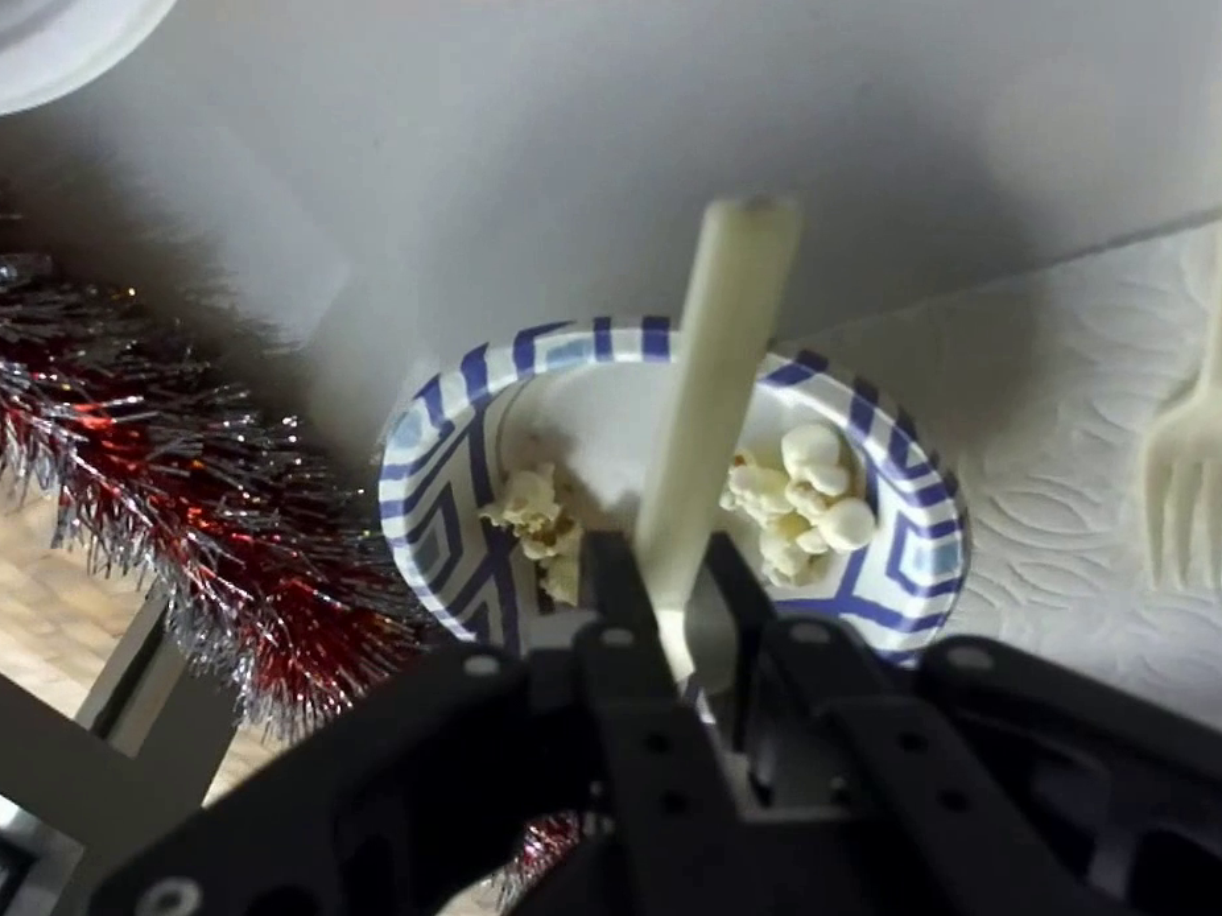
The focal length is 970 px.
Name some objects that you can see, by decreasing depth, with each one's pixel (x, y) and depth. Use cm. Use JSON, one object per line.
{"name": "popcorn", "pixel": [560, 581], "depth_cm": 28.6}
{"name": "popcorn", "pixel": [564, 536], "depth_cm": 28.2}
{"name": "popcorn", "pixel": [528, 502], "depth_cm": 27.0}
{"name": "blue patterned paper bowl", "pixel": [587, 399], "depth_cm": 26.3}
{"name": "popcorn", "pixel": [759, 491], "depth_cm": 25.2}
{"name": "popcorn", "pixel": [804, 499], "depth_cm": 24.7}
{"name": "popcorn", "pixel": [849, 524], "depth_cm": 24.4}
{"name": "popcorn", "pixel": [830, 481], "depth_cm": 24.1}
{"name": "popcorn", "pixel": [803, 446], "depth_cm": 24.0}

